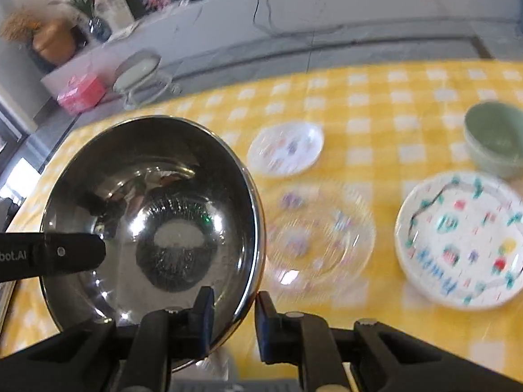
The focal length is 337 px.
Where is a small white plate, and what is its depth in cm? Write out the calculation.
Pixel: (285, 150)
Endpoints: (247, 152), (323, 146)
Apparent span = sqrt((323 - 247)^2 + (152 - 146)^2) = 76 px
Real span: about 9.6 cm
Distance from the camera = focal length * real span / apparent span = 337 * 9.6 / 76 = 42.6 cm
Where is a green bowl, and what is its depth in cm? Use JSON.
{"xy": [502, 137], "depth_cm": 27.2}
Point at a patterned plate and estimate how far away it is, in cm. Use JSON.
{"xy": [467, 240], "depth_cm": 25.3}
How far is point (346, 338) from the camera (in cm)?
8.6
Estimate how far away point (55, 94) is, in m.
2.224
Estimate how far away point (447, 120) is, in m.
0.343
